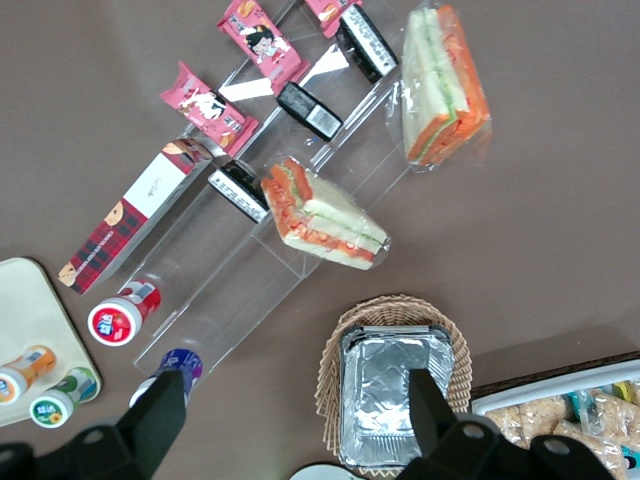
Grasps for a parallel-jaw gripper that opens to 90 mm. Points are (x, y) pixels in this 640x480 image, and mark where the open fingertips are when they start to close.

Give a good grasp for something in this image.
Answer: [[278, 89], [342, 137]]

